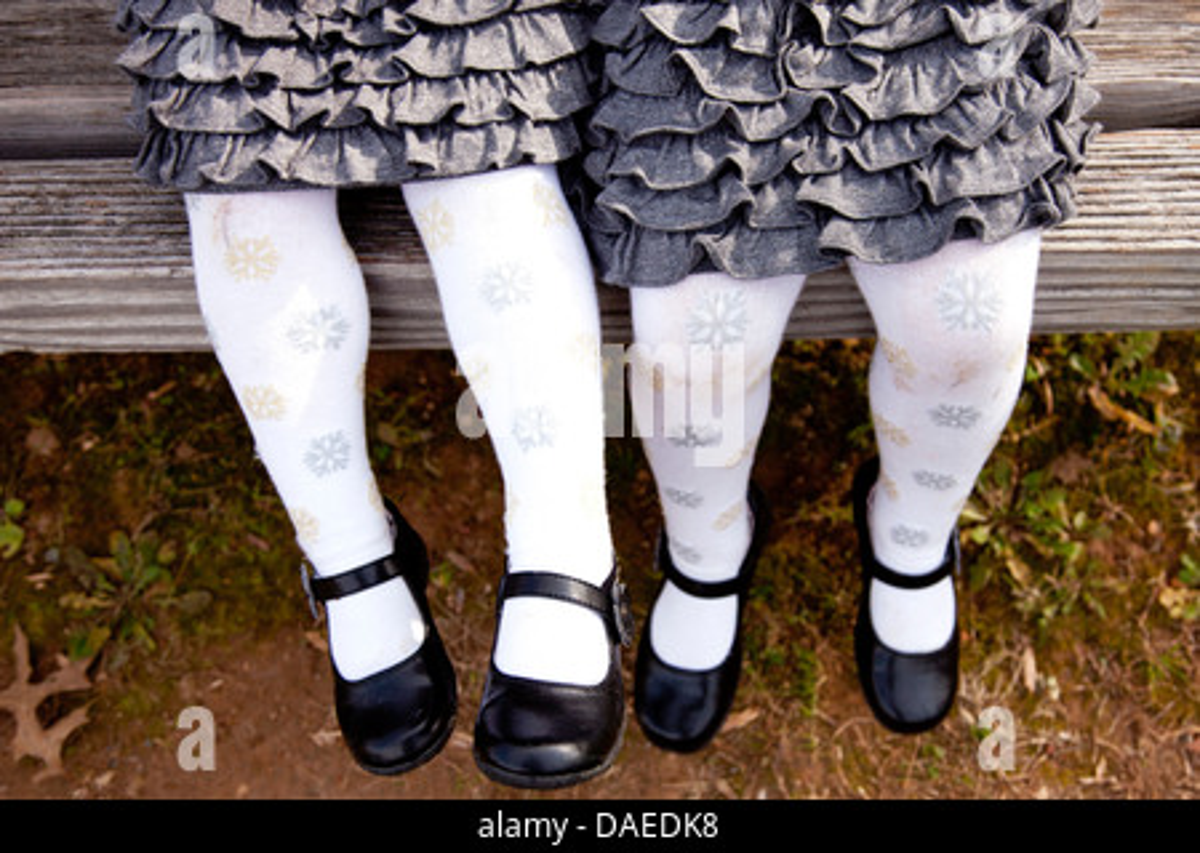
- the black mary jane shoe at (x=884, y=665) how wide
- Around 5.9cm across.
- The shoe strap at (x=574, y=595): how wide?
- Something like 1.0cm.
